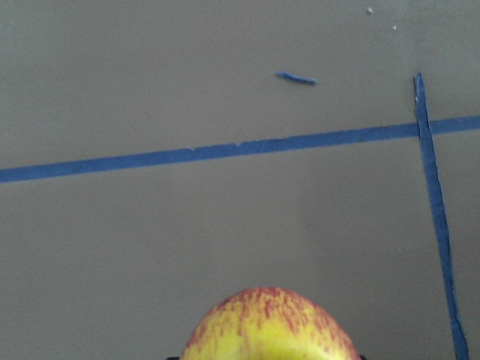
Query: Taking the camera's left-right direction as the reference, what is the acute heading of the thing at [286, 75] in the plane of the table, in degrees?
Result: ~17 degrees
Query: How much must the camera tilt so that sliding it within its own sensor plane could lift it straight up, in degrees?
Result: ~84 degrees
